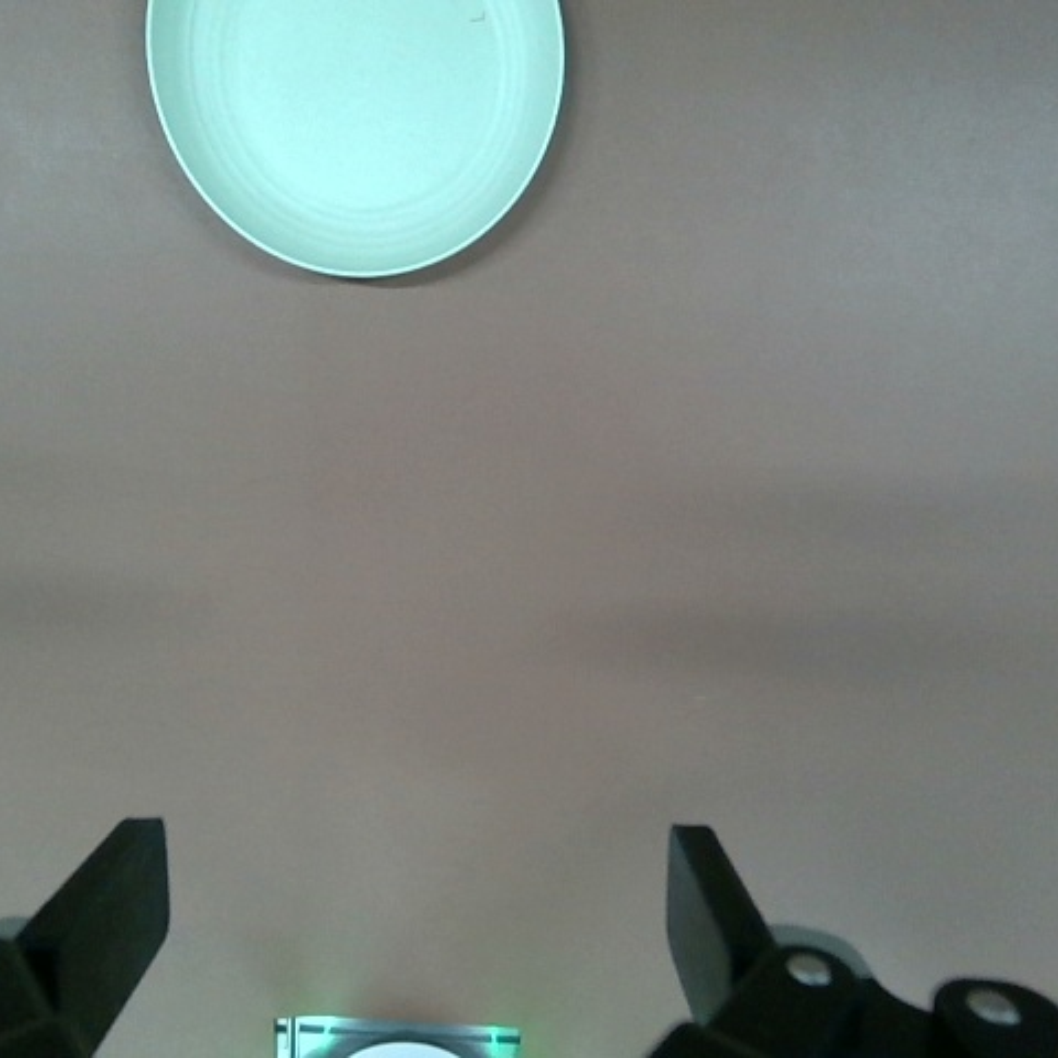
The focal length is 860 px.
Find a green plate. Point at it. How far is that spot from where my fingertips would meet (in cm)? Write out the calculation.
Where the fingertips would meet: at (425, 843), depth ≈ 16.4 cm
Green plate: at (355, 122), depth ≈ 48.6 cm
Ahead = object depth − fingertip depth = 48.6 − 16.4 = 32.2 cm
Right of the fingertips ≈ -6.1 cm
Down from the fingertips ≈ -29.5 cm
Distance = √(ahead² + right² + down²) = √(32.2² + (-6.1)² + (-29.5)²) = 44.1 cm
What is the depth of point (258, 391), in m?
0.531
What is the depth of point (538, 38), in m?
0.469
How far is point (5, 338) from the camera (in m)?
0.523
